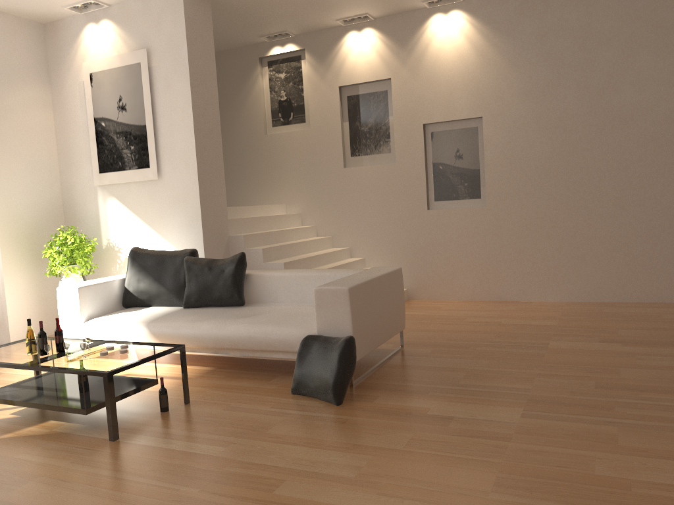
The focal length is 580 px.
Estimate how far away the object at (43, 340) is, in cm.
409.2
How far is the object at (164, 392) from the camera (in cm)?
401.9
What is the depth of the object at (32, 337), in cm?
413.4
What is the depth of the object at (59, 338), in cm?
415.3
